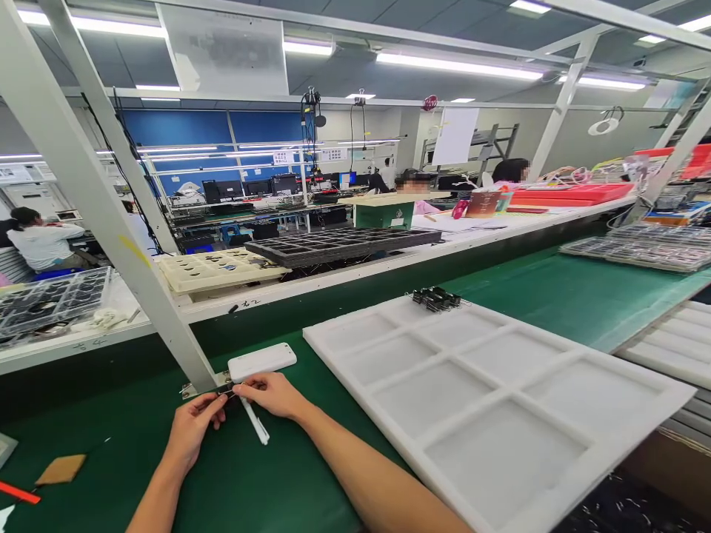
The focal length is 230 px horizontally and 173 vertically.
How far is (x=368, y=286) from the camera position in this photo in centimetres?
130.2

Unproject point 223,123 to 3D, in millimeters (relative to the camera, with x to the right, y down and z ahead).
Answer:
(-2438, -3595, 3813)

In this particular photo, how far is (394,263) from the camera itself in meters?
0.656

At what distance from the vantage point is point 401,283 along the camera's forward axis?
4.955 ft

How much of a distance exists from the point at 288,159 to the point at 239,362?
12.227 ft

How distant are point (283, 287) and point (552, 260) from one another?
131.6cm

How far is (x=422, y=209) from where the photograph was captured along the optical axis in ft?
6.249

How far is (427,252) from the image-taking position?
756 mm

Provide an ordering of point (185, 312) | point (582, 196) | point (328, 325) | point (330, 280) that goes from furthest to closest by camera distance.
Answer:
point (582, 196)
point (328, 325)
point (330, 280)
point (185, 312)

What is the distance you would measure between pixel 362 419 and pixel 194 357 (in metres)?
0.326

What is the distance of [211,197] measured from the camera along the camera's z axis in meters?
3.050

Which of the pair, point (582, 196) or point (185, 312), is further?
point (582, 196)

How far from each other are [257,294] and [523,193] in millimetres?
1454

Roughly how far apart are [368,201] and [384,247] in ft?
1.104

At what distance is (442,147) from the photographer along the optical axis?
1164 millimetres

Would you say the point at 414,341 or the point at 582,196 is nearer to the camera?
the point at 414,341

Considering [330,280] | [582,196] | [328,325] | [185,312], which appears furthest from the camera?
[582,196]

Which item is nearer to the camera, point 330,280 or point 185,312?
point 185,312

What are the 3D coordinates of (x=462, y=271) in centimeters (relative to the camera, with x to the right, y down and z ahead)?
(74.2, 4.9, 199.4)

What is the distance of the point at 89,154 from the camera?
0.175 metres

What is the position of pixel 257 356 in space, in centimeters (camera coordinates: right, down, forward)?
(-22.3, 27.7, 50.2)

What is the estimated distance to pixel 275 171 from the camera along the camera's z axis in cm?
321.8

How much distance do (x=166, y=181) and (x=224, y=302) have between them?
12.326 feet
